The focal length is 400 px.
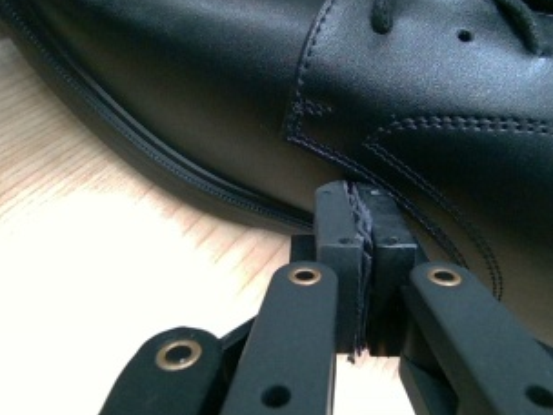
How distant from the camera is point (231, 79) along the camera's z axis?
9.8 cm

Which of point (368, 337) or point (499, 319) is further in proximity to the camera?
point (368, 337)

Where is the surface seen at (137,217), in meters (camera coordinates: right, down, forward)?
(-0.047, 0.003, 0.138)

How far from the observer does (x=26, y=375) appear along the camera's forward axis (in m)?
0.110

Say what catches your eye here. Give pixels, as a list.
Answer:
- black leather lace-up shoe (433,108)

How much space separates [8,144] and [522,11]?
0.496 feet

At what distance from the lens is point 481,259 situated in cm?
9.8

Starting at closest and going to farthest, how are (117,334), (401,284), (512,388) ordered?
(512,388)
(401,284)
(117,334)

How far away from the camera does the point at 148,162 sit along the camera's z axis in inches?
5.18

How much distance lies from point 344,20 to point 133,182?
0.091 m

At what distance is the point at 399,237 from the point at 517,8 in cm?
5.8

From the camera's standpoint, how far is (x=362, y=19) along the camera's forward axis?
89mm

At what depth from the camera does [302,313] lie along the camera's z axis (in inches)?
2.44

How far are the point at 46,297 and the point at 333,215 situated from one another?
0.088m

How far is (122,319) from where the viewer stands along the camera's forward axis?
12.4 cm

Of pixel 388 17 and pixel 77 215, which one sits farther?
pixel 77 215

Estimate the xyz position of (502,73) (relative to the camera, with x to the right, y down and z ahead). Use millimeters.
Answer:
(50, -29, 82)

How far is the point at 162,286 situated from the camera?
13.2 centimetres
